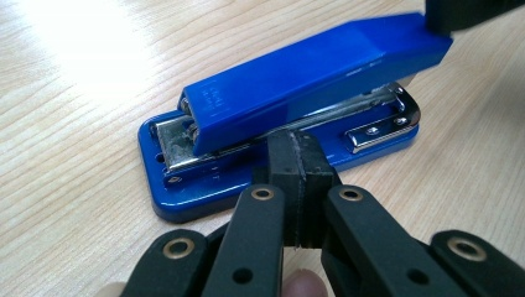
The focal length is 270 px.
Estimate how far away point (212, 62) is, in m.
0.16
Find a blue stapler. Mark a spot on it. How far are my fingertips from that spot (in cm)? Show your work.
Where the fingertips would meet: pixel (286, 153), depth ≈ 11.2 cm
Blue stapler: pixel (317, 88), depth ≈ 9.3 cm
Ahead = object depth - fingertip depth = 9.3 - 11.2 = -1.9 cm
Right of the fingertips ≈ 0.9 cm
Down from the fingertips ≈ -2.3 cm
Distance = √(ahead² + right² + down²) = √((-1.9)² + 0.9² + (-2.3)²) = 3.1 cm
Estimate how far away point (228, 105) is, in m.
0.09
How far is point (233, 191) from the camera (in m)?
0.11
